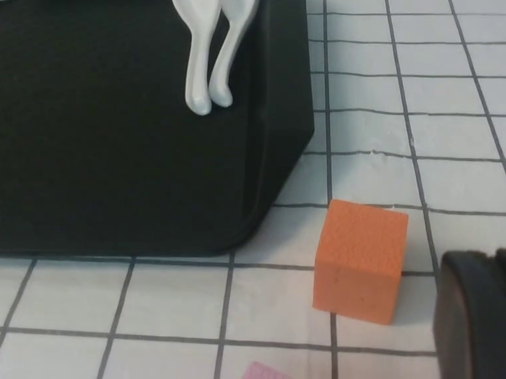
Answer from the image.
Before I go further, how long is the orange cube (m)?
Answer:
It comes to about 0.049 m.
